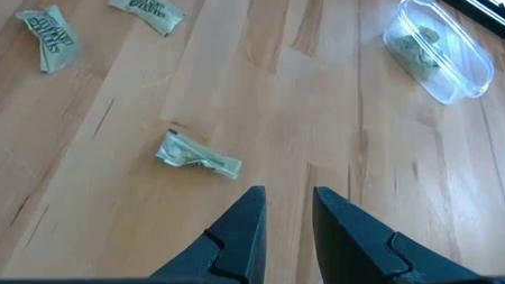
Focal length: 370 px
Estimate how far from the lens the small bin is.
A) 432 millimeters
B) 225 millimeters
A
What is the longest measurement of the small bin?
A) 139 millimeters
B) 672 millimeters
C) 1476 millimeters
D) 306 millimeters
A
